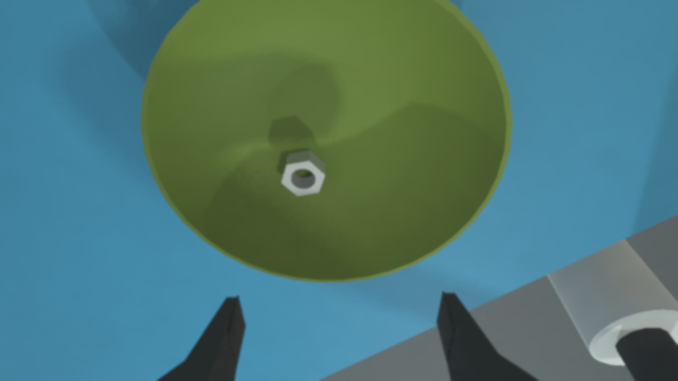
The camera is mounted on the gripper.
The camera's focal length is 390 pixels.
**Not the pixel distance, the real one: how far is the nut at (302, 182) from the bowl at (341, 101)? Use millimeters.**
62

**I'd like the distance from the camera to the nut at (302, 182). Use millimeters.**
268

**How far would I have to move to get from the point at (469, 88) to the point at (414, 376) in a straight line? Use millimeters.**
2192

**The point at (316, 221) to the point at (466, 243), how far? Use millimeters.**
128

**Between the point at (571, 49) and the point at (109, 273), how far is it? Use millimeters.**
383

**distance camera the bowl at (341, 101)
Use millimeters.**
241

**From the camera's point of view, is the point at (414, 376) more than 900mm away? Yes or no?**
yes

